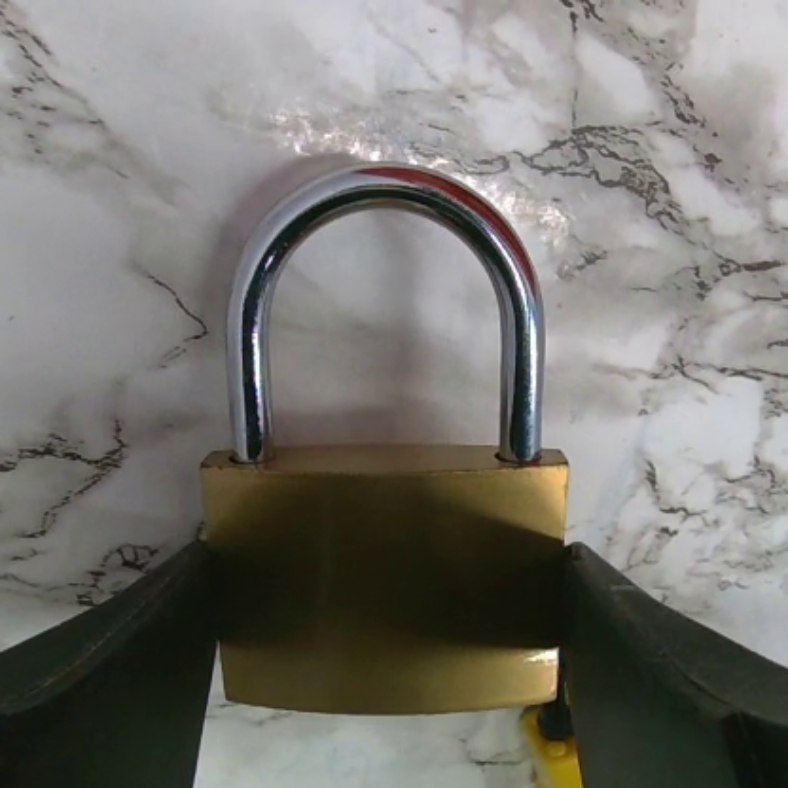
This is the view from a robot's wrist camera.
Prompt: Longest visible extent of the brass padlock?
Response: 9.9cm.

Prompt: width of the brass padlock?
Response: 5.4cm.

Prompt: Give me the range from the camera to the brass padlock.
Response: 13.4cm.

